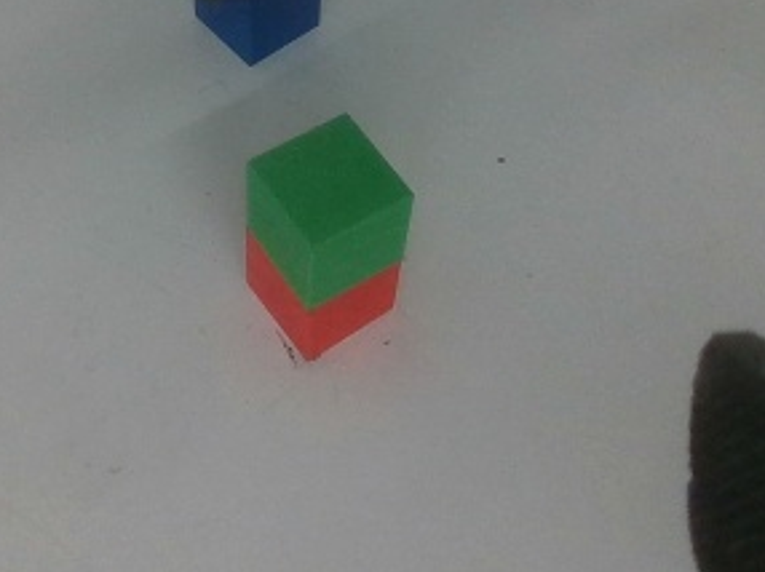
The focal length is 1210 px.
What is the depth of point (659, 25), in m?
0.660
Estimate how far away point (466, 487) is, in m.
0.512
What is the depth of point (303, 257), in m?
0.487
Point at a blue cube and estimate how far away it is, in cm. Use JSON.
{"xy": [263, 14], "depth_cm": 62.7}
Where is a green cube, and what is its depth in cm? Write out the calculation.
Position in the image: (327, 193)
Edge pixels: (292, 140), (367, 276)
Apparent span = √((367 − 292)² + (276 − 140)²) = 155 px
Actual span ≈ 6.6 cm
Distance = focal length × actual span ÷ apparent span = 1210 × 6.6 ÷ 155 = 51.5 cm
